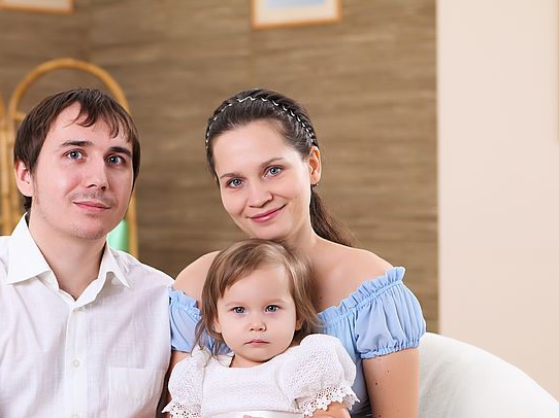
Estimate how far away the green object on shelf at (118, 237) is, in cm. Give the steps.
Edge pixels: (125, 219), (125, 252)
Physical size ≈ 17.3 cm
Apparent size = 252 - 219 = 33 px
Focal length ≈ 1070 px
Distance = focal length * physical size / apparent size = 1070 * 17.3 / 33 = 560.9 cm
